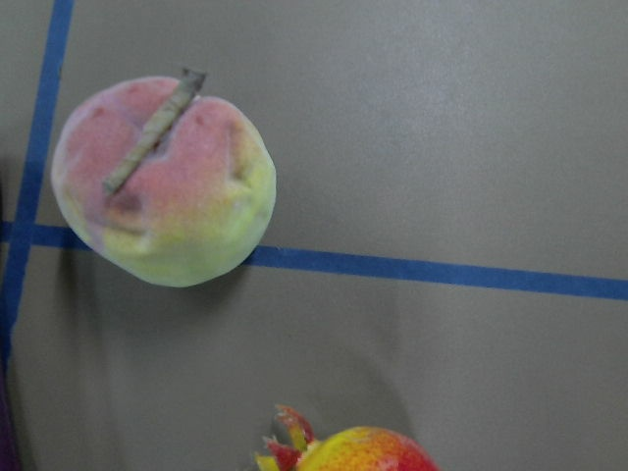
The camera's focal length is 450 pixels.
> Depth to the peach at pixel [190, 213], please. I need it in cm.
Roughly 15.3 cm from the viewpoint.
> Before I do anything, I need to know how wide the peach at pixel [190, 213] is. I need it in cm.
Close to 8.1 cm.
